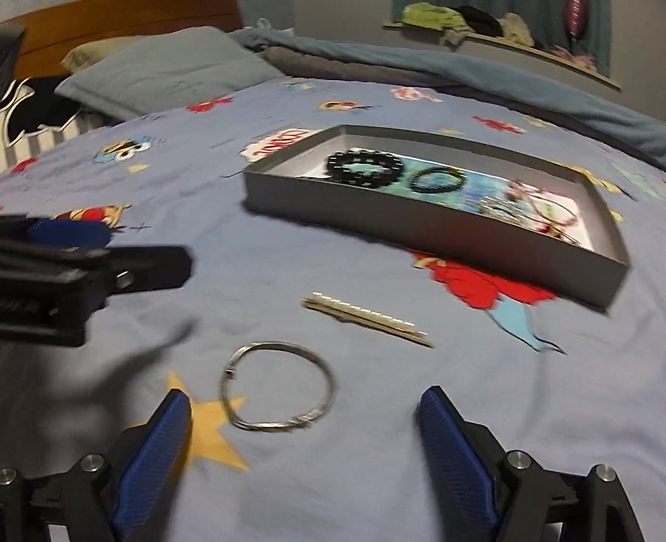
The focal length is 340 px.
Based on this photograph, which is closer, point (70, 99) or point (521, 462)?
point (521, 462)

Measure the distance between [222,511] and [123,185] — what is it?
1.226ft

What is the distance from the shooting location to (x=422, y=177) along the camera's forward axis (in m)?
0.326

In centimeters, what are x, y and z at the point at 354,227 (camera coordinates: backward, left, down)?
(-23.4, -1.5, -3.0)

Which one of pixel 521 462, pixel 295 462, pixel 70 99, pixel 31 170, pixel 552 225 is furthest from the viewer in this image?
pixel 70 99

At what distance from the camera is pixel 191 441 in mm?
108

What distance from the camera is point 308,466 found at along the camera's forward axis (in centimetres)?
10.2

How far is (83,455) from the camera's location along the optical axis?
0.310 ft

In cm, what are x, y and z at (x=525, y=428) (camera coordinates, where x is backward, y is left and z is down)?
(-10.5, -7.8, 5.9)

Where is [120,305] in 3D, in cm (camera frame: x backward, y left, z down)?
(-16.9, 12.5, 1.8)

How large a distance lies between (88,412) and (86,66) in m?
1.174

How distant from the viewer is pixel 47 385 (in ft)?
0.391

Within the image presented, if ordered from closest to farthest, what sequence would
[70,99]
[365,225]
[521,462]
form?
[521,462]
[365,225]
[70,99]

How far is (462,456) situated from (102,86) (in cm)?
99.3

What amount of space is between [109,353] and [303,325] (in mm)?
102

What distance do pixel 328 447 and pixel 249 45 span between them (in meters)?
1.485

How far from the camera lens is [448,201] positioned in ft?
0.923

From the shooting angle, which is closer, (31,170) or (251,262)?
(251,262)

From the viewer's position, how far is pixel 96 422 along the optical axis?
0.356 ft

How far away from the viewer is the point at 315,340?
0.500 feet

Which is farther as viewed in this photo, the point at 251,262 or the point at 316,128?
the point at 316,128

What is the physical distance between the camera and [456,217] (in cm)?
19.3
